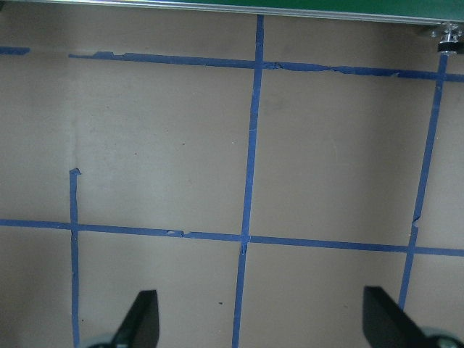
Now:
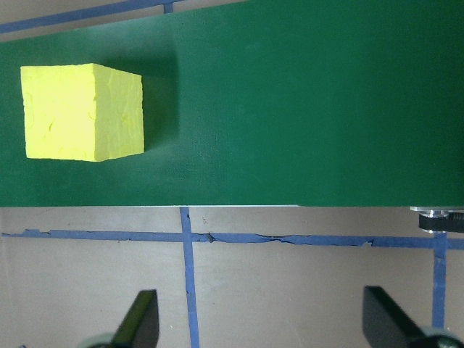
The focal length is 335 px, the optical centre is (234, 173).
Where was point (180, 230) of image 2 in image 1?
[253, 59]
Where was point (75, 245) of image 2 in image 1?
[149, 68]
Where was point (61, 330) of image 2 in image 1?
[121, 150]
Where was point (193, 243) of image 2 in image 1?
[263, 70]
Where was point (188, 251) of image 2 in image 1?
[257, 77]
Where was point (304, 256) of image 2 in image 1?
[349, 83]
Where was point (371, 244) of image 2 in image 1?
[398, 75]
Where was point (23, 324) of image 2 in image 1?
[78, 146]
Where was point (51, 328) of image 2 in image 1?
[109, 149]
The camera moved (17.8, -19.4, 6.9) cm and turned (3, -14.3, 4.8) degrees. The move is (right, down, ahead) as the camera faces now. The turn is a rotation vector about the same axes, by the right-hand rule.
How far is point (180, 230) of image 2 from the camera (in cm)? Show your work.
Match in image 1: (253, 59)
Lens distortion: small
Corrected for the turn = (253, 59) rotated by (-3, 14.3, -4.8) degrees = (329, 69)
Shift in y = 69 − 230 = -161 px
Pixels from centre = 69 − 173 = -104 px
Depth = (focal length × move down − pixels from centre × move ahead) / shift = (335 × (-19.4) − (-104) × 6.9) / (-161) = (-6499 − (-717.6)) / (-161) = -5781.4 / (-161) = 35.9 cm
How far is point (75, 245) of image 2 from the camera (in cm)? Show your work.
Match in image 1: (149, 68)
Lens distortion: small
Corrected for the turn = (149, 68) rotated by (-3, 14.3, -4.8) degrees = (228, 94)
Shift in x = 228 − 75 = 153 px
Pixels from centre = 228 − 234 = -6 px
Depth = (focal length × move right − pixels from centre × move ahead) / shift = (335 × 17.8 − (-6) × 6.9) / 153 = (5963 − (-41.4)) / 153 = 6004.4 / 153 = 39.2 cm
